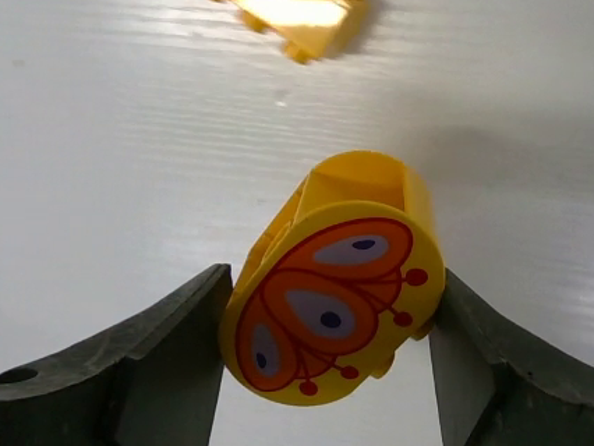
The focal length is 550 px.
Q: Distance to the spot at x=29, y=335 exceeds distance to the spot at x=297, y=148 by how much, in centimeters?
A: Compared with the spot at x=297, y=148, the spot at x=29, y=335 is farther from the lens by 7.2 cm.
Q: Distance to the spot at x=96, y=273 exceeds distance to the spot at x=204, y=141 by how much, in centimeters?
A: Compared with the spot at x=204, y=141, the spot at x=96, y=273 is farther from the lens by 3.7 cm.
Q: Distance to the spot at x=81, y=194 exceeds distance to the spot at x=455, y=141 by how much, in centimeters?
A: Compared with the spot at x=455, y=141, the spot at x=81, y=194 is farther from the lens by 5.4 cm.
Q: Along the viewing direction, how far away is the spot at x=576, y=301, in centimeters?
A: The picture puts the spot at x=576, y=301 at a depth of 18.8 cm.
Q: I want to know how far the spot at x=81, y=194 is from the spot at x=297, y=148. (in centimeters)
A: Between the spot at x=81, y=194 and the spot at x=297, y=148, the distance is 9.8 cm.
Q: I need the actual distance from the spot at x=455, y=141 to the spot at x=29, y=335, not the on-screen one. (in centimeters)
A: Taking depth into account, the spot at x=455, y=141 and the spot at x=29, y=335 are 21.7 cm apart.
